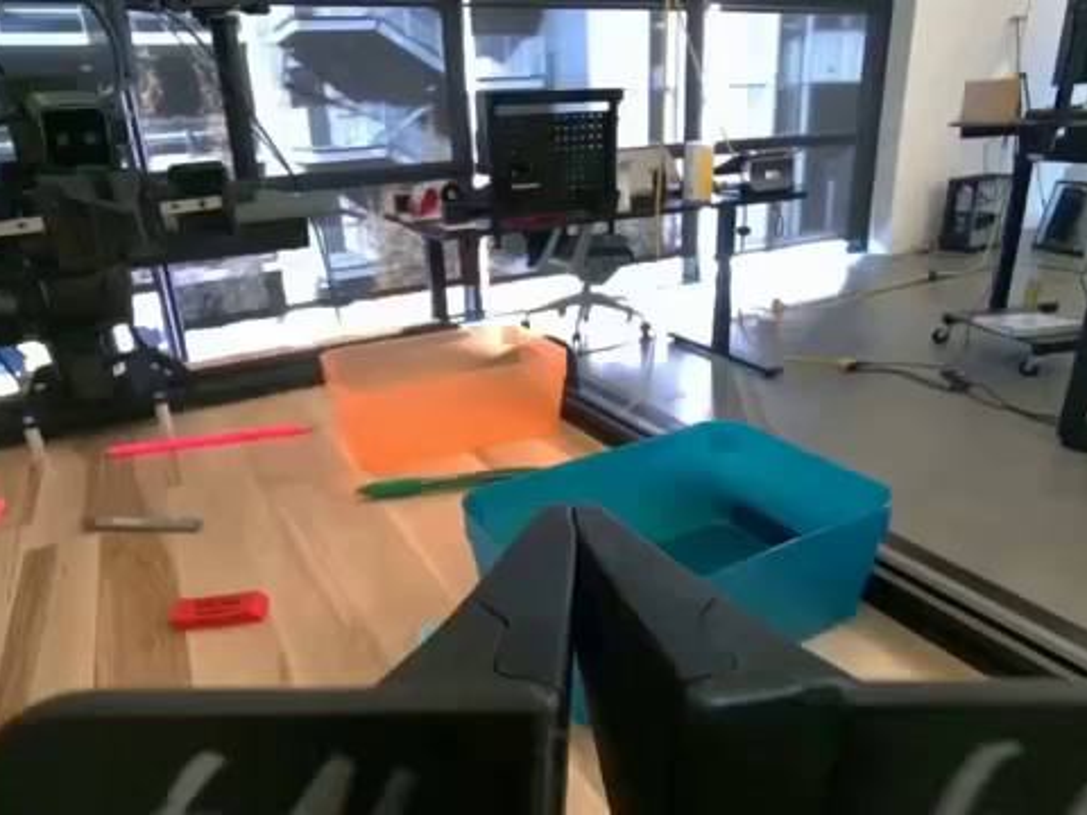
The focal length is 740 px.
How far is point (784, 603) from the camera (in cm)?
32.7
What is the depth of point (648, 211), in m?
2.84
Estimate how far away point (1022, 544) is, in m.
1.92
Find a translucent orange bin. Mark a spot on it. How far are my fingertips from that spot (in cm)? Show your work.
Where the fingertips would meet: pixel (578, 535), depth: about 10.9 cm
Translucent orange bin: pixel (444, 392), depth: about 55.6 cm
Forward = object depth - fingertip depth = 55.6 - 10.9 = 44.7 cm
Right of the fingertips: about -5.7 cm
Down from the fingertips: about -3.2 cm
Straight-line distance = sqrt(forward^2 + right^2 + down^2) = sqrt(44.7^2 + (-5.7)^2 + (-3.2)^2) = 45.2 cm
